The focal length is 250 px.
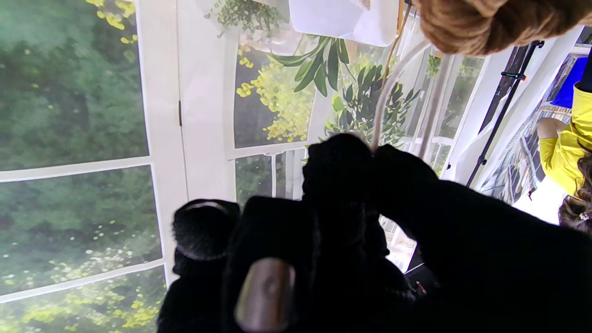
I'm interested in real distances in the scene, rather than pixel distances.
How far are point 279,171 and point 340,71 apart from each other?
252mm

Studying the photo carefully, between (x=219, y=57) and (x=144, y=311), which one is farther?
(x=144, y=311)

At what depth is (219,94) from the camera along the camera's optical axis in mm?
416

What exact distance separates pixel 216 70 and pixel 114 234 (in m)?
0.296

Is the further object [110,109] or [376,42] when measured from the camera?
[376,42]

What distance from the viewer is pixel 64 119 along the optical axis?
305mm

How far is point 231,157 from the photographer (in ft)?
1.545

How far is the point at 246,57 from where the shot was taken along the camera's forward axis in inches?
16.50

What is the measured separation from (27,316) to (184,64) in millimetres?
429

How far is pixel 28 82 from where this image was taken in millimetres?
276

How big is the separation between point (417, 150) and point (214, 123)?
70.7 centimetres

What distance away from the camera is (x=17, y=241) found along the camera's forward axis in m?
0.319

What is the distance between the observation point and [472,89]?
93.4cm

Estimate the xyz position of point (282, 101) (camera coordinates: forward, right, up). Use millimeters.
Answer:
(494, -37, 123)

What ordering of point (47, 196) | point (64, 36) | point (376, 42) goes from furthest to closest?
point (376, 42)
point (47, 196)
point (64, 36)

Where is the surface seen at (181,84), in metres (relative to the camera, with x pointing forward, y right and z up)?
(0.375, -0.180, 0.119)

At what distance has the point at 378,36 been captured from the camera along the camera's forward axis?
1.838 ft

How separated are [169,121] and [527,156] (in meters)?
2.173

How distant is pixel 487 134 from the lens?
129.6cm

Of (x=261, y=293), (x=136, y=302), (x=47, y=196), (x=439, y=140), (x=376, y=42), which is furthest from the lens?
(x=439, y=140)

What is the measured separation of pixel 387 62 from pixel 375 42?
7.2 cm

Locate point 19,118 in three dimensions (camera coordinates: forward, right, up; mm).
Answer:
(281, -321, 52)

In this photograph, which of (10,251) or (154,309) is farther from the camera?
(154,309)
